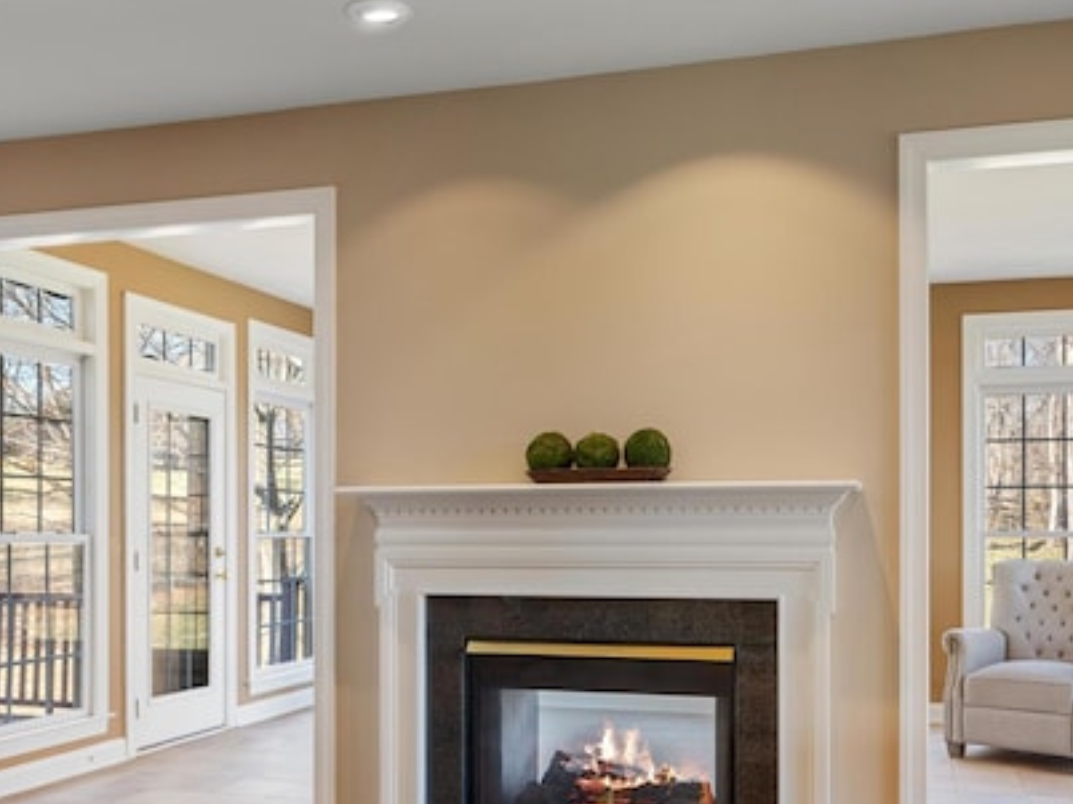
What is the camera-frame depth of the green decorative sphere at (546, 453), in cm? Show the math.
Edge pixels: (524, 452), (575, 453)
Actual span across the line of sight ~ 15.8 cm
Span in pixels = sqrt((575 - 524)**2 + (453 - 452)**2) = 51 px
Focal length ~ 1130 px
Depth = focal length * actual span / span in pixels = 1130 * 15.8 / 51 = 350.1 cm
